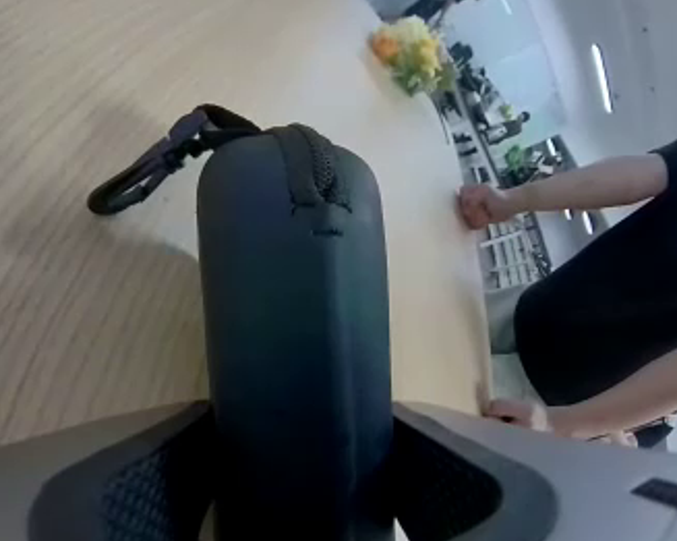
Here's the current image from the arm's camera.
Along the viewing direction, how far away is the surface at <71, 233>? [mm] Just the number. Answer: 78
What distance is the surface at <429, 152> from the camera at? [mm] Just the number. Answer: 502
Where along the depth axis is the surface at <65, 229>, counting from the camera? [mm] Just the number. Answer: 76
For the surface at <309, 102> and the surface at <79, 183>, which is farther from the camera? Answer: surface at <309, 102>
